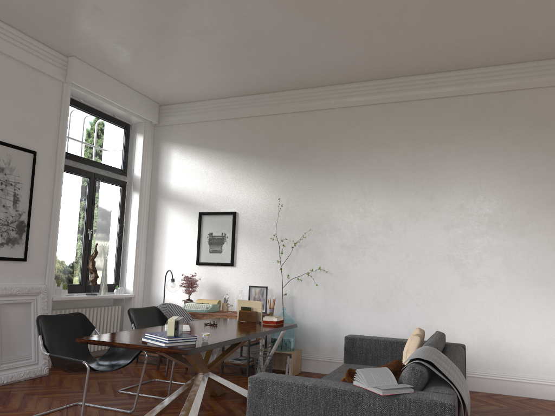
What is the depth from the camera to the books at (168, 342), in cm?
363.3
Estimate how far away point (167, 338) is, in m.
3.630
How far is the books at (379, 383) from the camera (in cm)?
281.5
